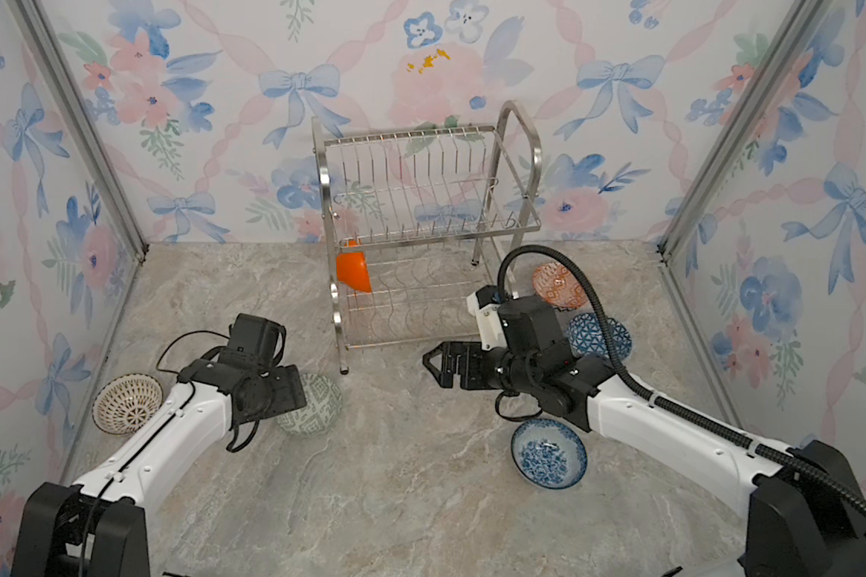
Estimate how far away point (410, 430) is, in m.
0.958
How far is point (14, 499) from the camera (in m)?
0.843
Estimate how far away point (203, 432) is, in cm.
56.5
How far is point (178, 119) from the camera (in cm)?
102.6
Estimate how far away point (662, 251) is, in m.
1.245
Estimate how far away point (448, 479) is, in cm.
90.3
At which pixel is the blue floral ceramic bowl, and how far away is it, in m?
(547, 453), 0.915 m
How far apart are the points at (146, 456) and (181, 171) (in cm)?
75.6
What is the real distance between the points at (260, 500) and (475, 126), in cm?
74.8
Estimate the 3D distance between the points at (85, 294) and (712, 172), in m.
1.226
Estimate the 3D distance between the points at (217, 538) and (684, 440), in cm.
66.3
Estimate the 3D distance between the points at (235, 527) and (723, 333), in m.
0.968
